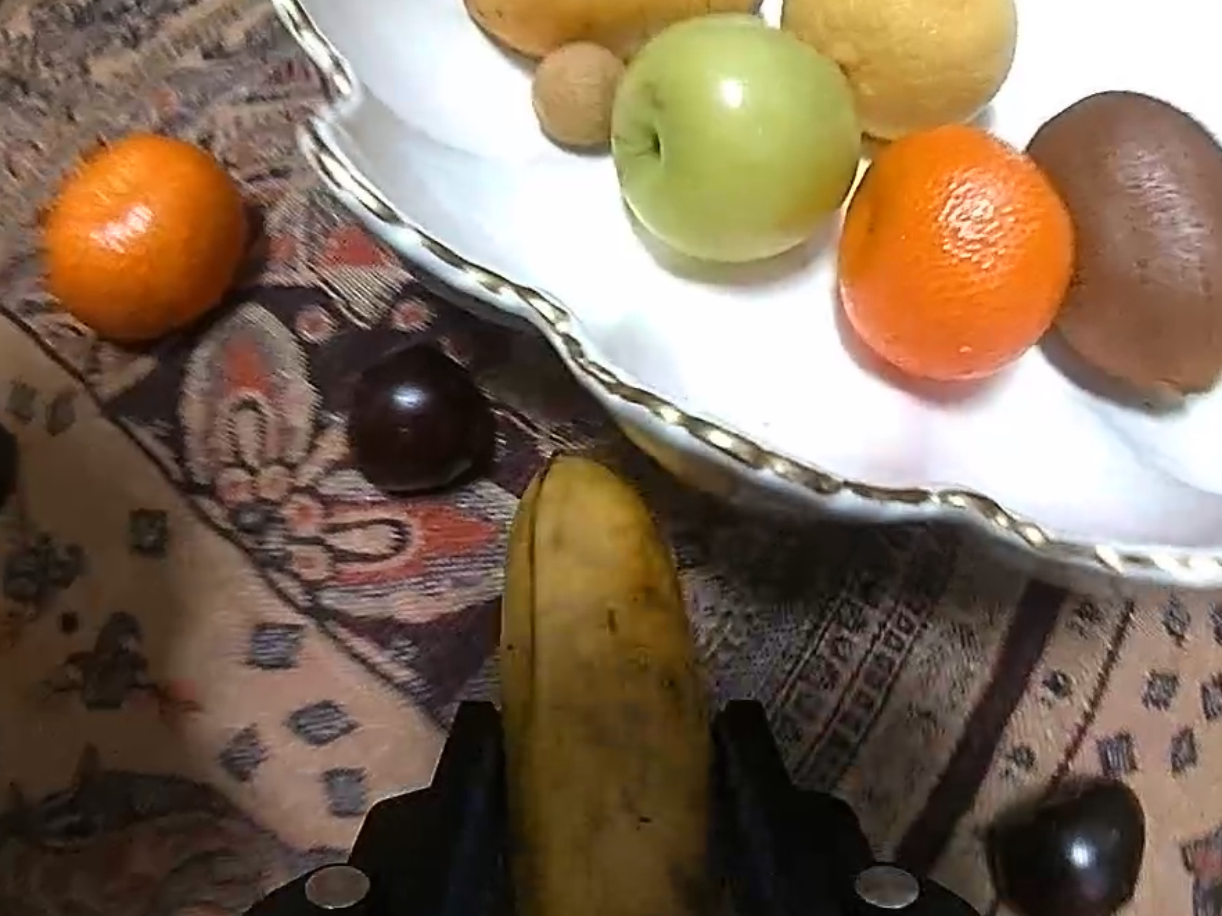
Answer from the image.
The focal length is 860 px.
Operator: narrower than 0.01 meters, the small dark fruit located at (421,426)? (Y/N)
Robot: N.
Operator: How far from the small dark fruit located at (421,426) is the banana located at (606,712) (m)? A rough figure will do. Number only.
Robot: 0.06
